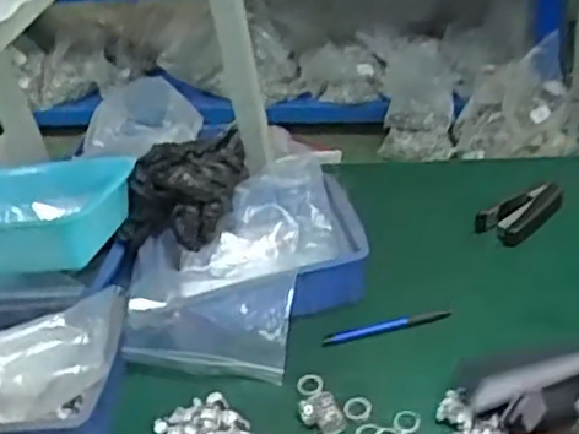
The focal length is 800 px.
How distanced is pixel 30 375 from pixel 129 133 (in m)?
0.424

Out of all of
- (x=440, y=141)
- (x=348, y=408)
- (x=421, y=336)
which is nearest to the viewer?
(x=348, y=408)

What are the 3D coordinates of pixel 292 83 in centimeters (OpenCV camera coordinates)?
(1.1, -47.9, 287.0)

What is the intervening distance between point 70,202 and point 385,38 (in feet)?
6.783

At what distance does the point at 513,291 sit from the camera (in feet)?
2.901

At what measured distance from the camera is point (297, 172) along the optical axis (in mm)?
989

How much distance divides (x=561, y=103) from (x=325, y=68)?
0.855 meters

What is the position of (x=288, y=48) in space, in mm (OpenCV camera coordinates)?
(-2, -581, 2748)

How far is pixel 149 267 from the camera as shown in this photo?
0.915 meters

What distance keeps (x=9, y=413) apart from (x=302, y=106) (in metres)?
2.112

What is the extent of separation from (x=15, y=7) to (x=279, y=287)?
463 mm

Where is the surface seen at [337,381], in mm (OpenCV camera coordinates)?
(53, 181, 872)

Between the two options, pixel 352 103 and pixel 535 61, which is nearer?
pixel 535 61

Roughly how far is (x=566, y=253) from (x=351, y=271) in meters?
0.259

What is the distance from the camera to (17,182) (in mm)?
1028

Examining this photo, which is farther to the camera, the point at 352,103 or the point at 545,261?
the point at 352,103

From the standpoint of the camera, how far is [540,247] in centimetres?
92.7

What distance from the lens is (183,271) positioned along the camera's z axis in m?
0.944

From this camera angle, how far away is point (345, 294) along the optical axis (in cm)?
88.0

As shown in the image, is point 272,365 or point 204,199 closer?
point 272,365

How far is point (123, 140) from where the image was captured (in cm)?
111.5

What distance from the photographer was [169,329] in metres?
0.844

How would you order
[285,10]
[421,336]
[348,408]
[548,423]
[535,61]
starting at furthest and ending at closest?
[285,10]
[535,61]
[421,336]
[348,408]
[548,423]
